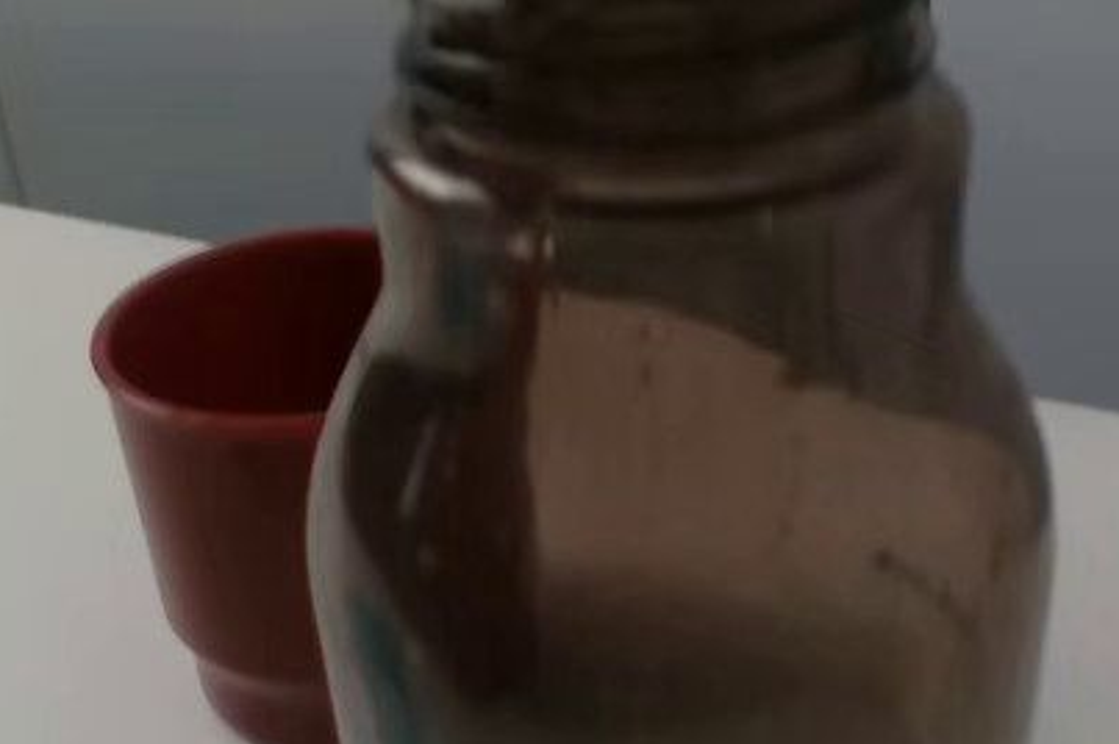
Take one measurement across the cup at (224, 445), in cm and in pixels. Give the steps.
Real size ≈ 9.5 cm
Edges: (203, 688), (242, 243)
Apparent size = √((242 − 203)² + (688 − 243)²) = 447 px
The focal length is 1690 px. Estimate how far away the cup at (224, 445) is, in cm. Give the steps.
Depth = focal length × real size ÷ apparent size = 1690 × 9.5 ÷ 447 = 35.9 cm
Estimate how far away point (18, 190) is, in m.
0.775
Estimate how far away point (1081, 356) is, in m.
0.574
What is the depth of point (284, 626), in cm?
32.5
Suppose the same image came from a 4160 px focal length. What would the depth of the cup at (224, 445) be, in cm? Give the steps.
Depth = focal length × real size ÷ apparent size = 4160 × 9.5 ÷ 447 = 88.4 cm
